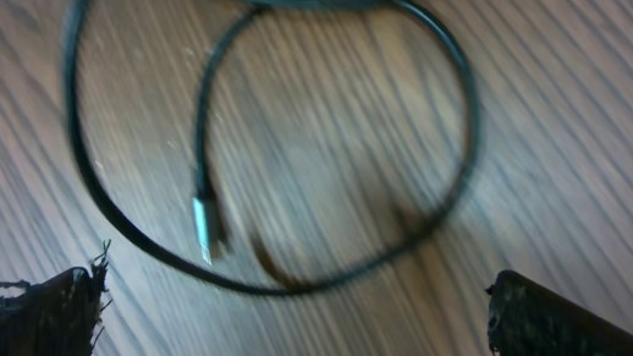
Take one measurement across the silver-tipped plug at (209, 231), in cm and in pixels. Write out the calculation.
Actual size ~ 2.8 cm
Edge pixels: (204, 197), (214, 257)
Apparent size = sqrt((214 - 204)**2 + (257 - 197)**2) = 61 px
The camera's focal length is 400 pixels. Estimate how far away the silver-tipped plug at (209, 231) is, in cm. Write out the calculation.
Distance from the camera = focal length * actual size / apparent size = 400 * 2.8 / 61 = 18.4 cm
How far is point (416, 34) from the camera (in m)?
0.172
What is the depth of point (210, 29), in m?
0.193
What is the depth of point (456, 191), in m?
0.164
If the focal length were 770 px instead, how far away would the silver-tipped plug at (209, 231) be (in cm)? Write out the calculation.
Distance from the camera = focal length * actual size / apparent size = 770 * 2.8 / 61 = 35.3 cm
